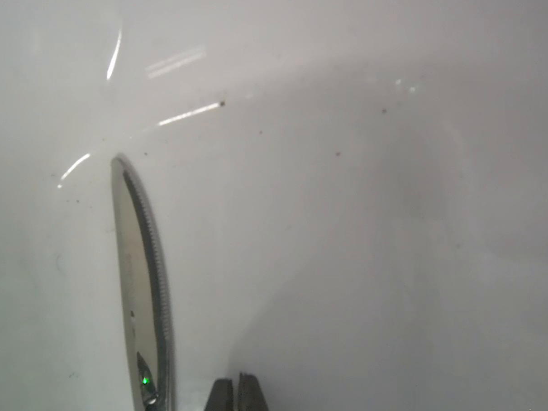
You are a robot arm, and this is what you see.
camera range to the knife at pixel 145,286 = 9.8 cm
camera range to the spot at pixel 221,185 = 9.2 cm
camera range to the spot at pixel 512,183 = 8.1 cm
camera range to the spot at pixel 279,58 = 8.5 cm
camera range to the spot at pixel 318,293 = 9.3 cm
camera range to the spot at pixel 208,227 = 9.4 cm
